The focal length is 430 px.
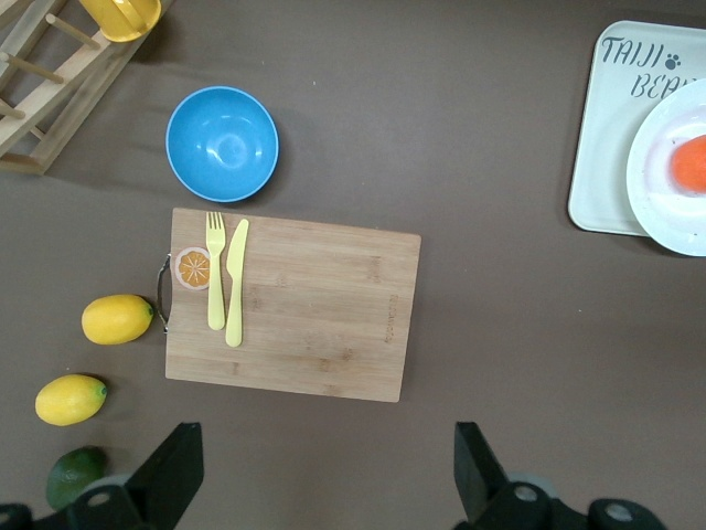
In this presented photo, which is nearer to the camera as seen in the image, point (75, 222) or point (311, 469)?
point (75, 222)

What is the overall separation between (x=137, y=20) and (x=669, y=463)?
3.003ft

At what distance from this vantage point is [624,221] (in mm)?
581

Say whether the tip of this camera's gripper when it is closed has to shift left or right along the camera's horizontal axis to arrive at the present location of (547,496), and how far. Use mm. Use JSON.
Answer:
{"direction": "right", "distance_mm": 56}

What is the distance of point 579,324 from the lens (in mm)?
602

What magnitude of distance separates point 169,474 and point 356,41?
1.803 feet

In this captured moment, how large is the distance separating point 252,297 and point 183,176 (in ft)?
0.577

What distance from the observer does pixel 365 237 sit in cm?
56.5

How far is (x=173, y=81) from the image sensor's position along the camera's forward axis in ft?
1.789

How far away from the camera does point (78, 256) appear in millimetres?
576

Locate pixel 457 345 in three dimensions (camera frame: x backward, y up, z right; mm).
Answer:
(-603, -106, 142)

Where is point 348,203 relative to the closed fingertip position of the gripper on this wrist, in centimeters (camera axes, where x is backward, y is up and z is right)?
(-40.8, 15.0, -0.1)

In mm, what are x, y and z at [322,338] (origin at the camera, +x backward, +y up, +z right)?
(-585, -94, -46)

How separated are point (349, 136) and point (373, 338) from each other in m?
0.272

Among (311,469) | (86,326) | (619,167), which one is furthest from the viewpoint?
(311,469)

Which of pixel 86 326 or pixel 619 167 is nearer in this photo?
pixel 86 326

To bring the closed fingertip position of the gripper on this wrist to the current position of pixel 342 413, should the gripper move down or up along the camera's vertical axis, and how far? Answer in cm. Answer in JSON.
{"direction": "down", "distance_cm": 14.5}

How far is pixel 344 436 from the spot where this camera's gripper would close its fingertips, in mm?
490

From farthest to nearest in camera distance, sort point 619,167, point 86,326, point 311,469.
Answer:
1. point 311,469
2. point 619,167
3. point 86,326

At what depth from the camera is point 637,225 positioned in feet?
1.914

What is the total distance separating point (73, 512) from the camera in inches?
3.89

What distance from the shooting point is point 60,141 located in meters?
0.542

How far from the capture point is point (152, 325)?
59.1cm

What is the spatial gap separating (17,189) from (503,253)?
0.658 meters

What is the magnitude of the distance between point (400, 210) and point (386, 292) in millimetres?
111

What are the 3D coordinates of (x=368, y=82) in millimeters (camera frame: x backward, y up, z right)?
(-550, 242, 16)
